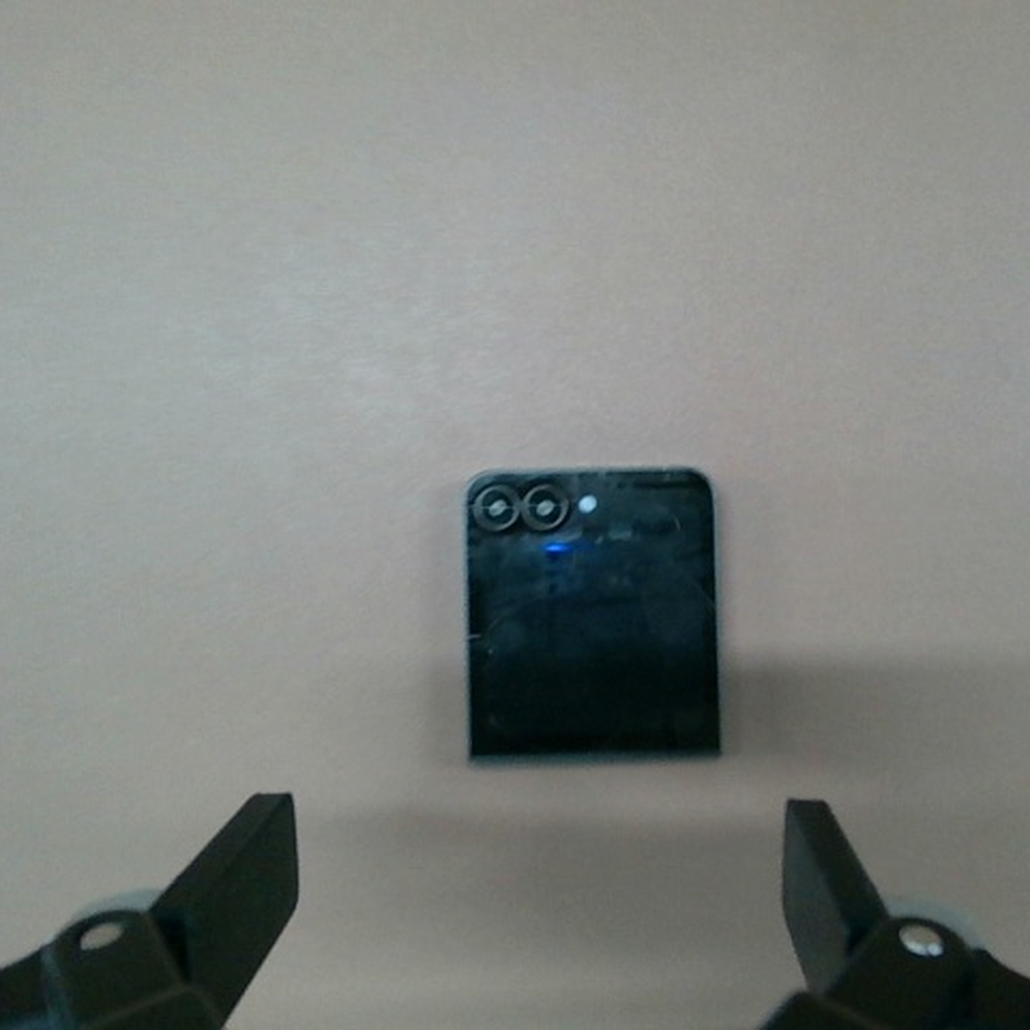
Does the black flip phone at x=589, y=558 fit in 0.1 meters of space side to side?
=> yes
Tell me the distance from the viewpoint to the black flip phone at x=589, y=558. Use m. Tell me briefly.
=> Measured from the camera, the black flip phone at x=589, y=558 is 0.240 meters away.
